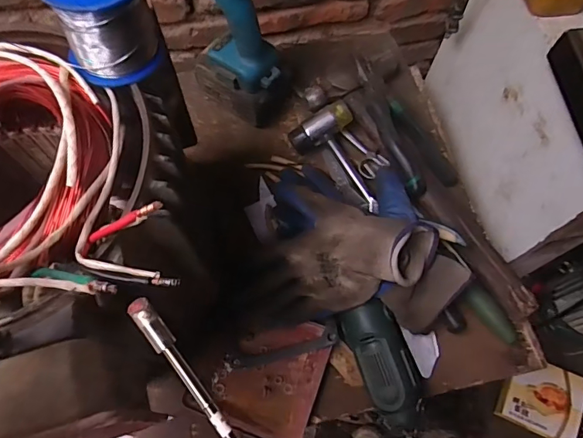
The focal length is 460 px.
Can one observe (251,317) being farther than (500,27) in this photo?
No

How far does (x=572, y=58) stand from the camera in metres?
0.453

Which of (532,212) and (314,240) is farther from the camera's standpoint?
(532,212)

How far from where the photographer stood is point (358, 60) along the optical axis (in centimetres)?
56.3

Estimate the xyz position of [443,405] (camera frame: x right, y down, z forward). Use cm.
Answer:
(37.4, 46.1, 117.6)

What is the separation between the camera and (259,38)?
0.532 m

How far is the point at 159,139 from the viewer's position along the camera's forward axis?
11.67 inches

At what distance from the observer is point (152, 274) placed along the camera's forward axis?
236mm

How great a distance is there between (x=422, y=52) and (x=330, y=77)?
46.4 centimetres

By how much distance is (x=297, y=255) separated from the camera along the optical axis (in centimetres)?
46.6

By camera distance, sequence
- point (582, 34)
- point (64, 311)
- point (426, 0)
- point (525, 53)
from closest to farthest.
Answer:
point (64, 311), point (582, 34), point (525, 53), point (426, 0)

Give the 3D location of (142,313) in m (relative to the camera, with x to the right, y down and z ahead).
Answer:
(-0.065, 0.041, 0.198)

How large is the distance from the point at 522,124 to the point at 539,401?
0.844 m

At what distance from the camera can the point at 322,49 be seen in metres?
0.648

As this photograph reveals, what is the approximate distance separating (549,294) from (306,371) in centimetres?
95.3

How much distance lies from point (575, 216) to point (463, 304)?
0.142m

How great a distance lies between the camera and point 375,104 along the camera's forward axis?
0.543 m

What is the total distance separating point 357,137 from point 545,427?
91.8 cm

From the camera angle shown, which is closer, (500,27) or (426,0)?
(500,27)

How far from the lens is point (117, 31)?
27.6 centimetres

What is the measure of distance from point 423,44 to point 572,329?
2.466ft

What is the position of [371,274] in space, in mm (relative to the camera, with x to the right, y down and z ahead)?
(73, 51, 434)

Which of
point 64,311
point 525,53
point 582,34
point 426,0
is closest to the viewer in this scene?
point 64,311
